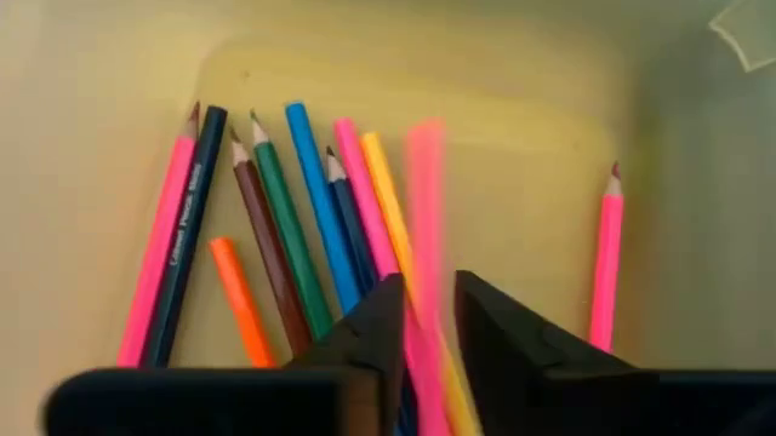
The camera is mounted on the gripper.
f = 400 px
Is the gripper aligned with the blurred pink pencil at (423, 193) to within 0.03 m?
[A] Yes
[B] No
Answer: [A]
is the pencils at (289, 230) on the left of the claw?
[A] Yes
[B] No
Answer: [A]
Would going 0.021 m forward take the gripper's fingertips beyond the blurred pink pencil at (423, 193)?
[A] Yes
[B] No
Answer: [B]
